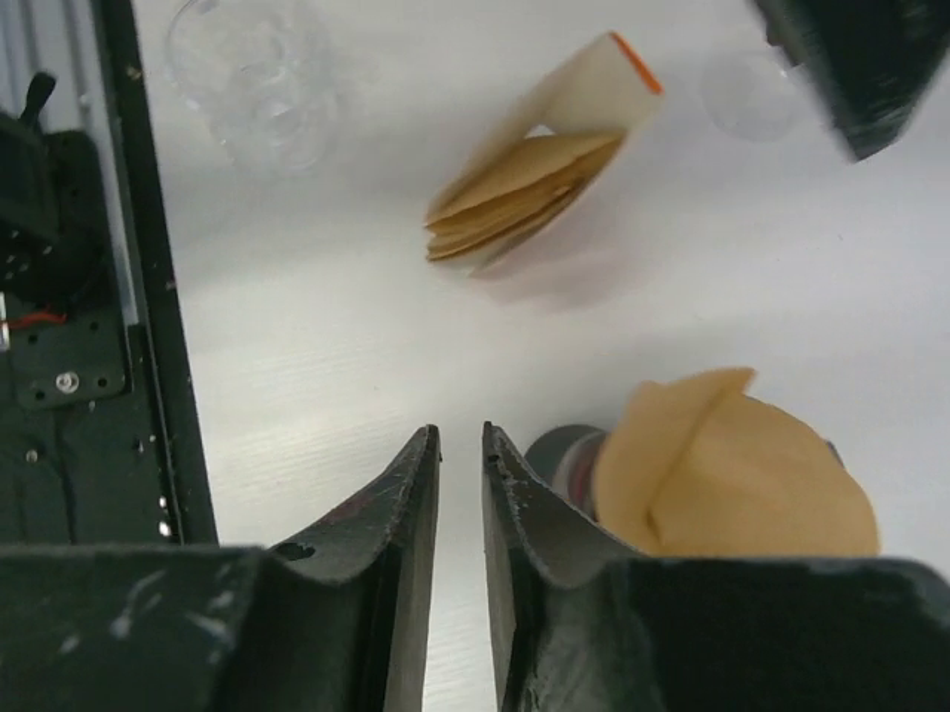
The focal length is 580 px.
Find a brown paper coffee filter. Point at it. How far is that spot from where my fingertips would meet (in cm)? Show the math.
Where the fingertips would meet: pixel (460, 440), depth ≈ 14.9 cm
Brown paper coffee filter: pixel (707, 470), depth ≈ 22.6 cm
Ahead = object depth - fingertip depth = 22.6 - 14.9 = 7.7 cm
Right of the fingertips ≈ 9.4 cm
Down from the fingertips ≈ 2.3 cm
Straight-line distance = √(ahead² + right² + down²) = √(7.7² + 9.4² + 2.3²) = 12.4 cm
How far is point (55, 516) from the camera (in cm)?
38.4
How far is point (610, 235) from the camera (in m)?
0.460
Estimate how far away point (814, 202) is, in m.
0.484
